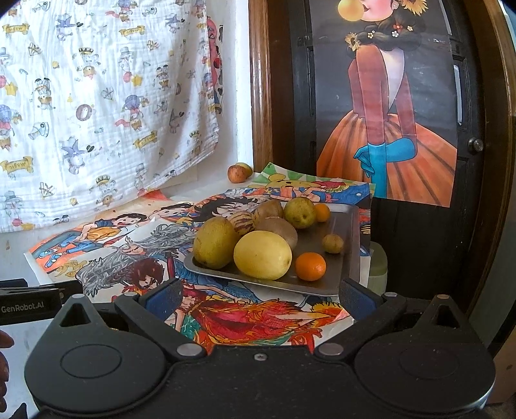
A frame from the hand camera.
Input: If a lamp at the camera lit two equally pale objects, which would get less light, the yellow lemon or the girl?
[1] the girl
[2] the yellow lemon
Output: 1
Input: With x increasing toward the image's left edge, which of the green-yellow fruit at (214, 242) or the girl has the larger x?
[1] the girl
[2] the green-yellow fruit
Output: 2
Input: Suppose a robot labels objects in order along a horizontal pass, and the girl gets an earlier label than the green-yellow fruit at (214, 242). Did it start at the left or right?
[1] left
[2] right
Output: 2
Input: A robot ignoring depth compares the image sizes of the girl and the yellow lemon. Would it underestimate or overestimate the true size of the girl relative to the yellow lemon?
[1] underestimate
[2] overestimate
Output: 1
